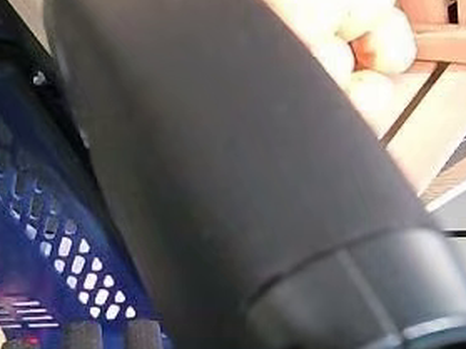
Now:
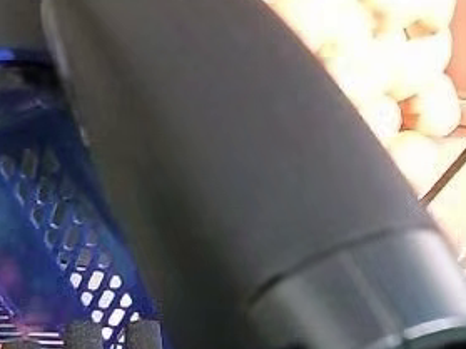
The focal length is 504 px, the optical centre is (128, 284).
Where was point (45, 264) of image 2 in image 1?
[17, 236]
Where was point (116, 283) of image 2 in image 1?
[84, 247]
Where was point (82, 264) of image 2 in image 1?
[50, 232]
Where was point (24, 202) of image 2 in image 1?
out of view
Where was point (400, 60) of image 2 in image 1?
out of view
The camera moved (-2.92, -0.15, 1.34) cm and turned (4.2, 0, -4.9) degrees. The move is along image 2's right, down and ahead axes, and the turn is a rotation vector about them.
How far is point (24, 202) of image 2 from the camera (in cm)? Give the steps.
Match in image 1: out of view, so can't triangulate
Estimated depth ≈ 44.7 cm
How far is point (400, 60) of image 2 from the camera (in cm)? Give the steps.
Match in image 1: out of view, so can't triangulate
Estimated depth ≈ 43.6 cm
